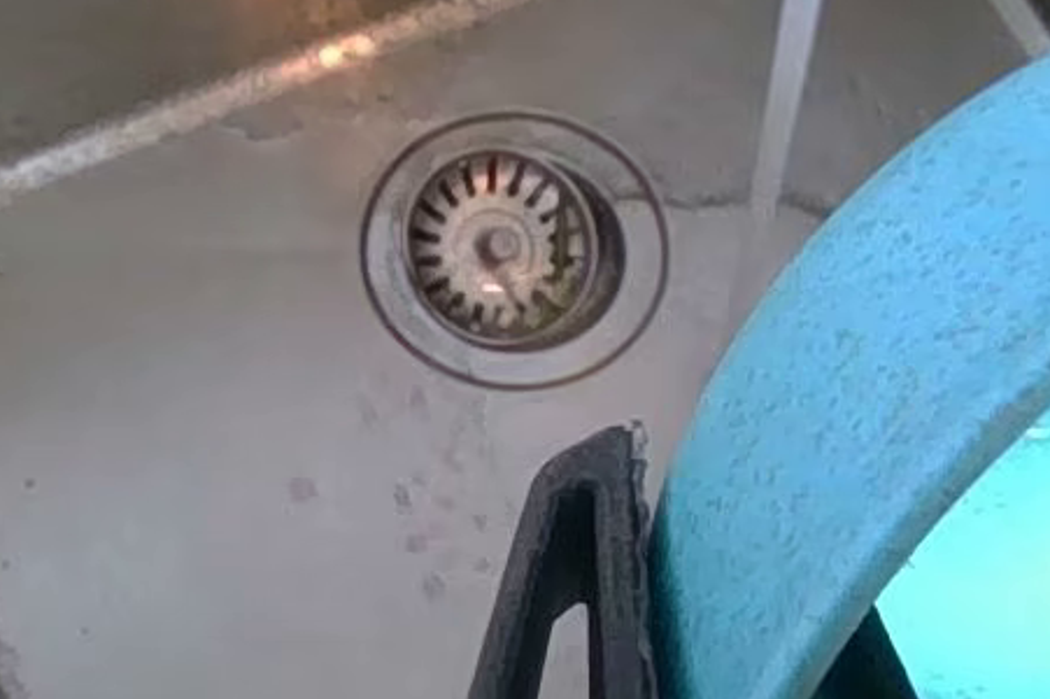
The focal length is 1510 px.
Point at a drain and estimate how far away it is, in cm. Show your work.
Position in the image: (511, 238)
Edges: (364, 250), (664, 250)
Size in pixels = 664 - 364 = 300 px
True size: about 12.0 cm
Distance from the camera = focal length * true size / size in pixels = 1510 * 12.0 / 300 = 60.4 cm
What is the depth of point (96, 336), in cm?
57.7
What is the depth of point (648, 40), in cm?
63.8
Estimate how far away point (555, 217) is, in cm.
61.1
